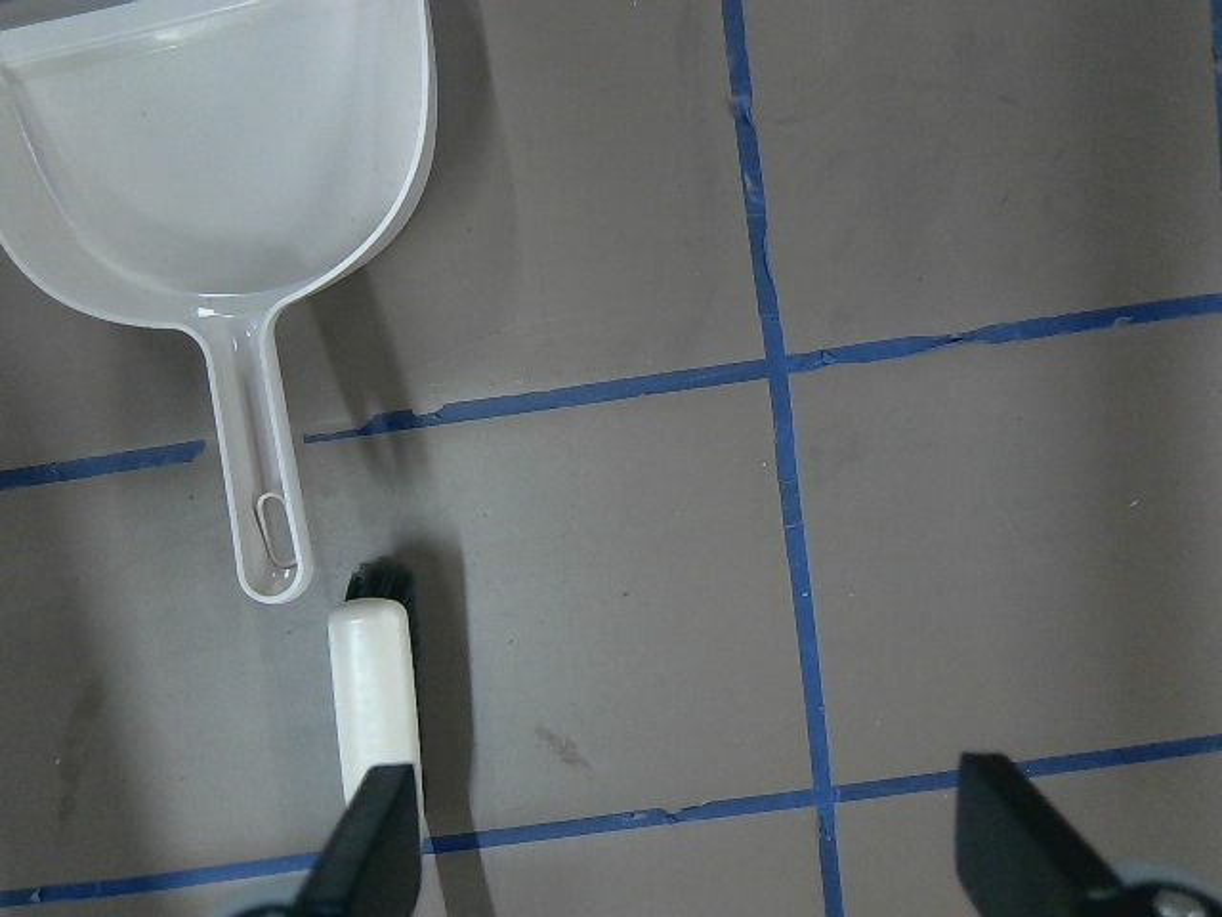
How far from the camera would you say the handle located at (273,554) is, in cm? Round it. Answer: Approximately 39 cm.
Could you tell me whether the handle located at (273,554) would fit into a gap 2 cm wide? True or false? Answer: false
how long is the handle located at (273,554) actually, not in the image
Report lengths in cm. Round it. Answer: Looks like 13 cm.
